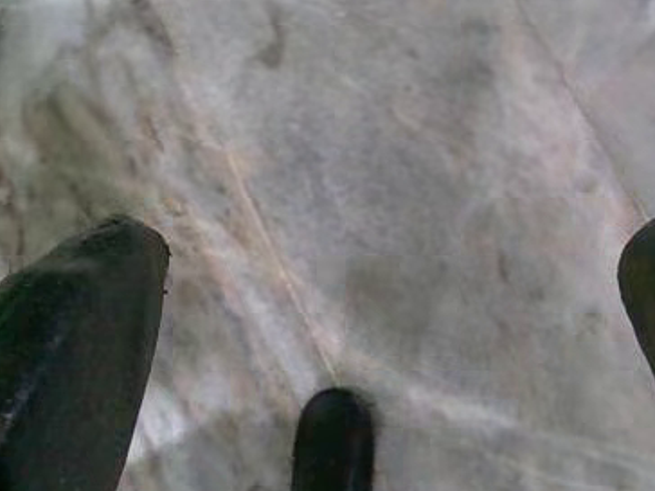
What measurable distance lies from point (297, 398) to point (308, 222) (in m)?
0.159

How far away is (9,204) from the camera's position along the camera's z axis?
27.76 inches

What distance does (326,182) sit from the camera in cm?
67.3

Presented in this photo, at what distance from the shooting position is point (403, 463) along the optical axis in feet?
2.115

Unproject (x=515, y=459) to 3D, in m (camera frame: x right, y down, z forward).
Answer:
(0.165, 0.187, 0.636)

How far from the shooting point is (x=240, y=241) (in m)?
0.677

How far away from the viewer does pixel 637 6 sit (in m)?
0.661

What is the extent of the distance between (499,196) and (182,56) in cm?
32.8

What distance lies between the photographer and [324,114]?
679 millimetres

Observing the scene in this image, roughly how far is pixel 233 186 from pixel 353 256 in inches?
5.14

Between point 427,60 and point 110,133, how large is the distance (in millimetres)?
308

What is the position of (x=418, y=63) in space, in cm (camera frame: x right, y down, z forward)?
(8.6, -16.8, 67.4)

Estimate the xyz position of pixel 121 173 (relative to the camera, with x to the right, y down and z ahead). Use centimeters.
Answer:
(-19.4, -6.7, 69.6)

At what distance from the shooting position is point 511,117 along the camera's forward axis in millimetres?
662

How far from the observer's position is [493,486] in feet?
2.086

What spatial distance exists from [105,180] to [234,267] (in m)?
0.151

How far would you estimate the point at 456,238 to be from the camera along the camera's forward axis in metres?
0.658

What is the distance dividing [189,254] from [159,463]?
18.9 centimetres
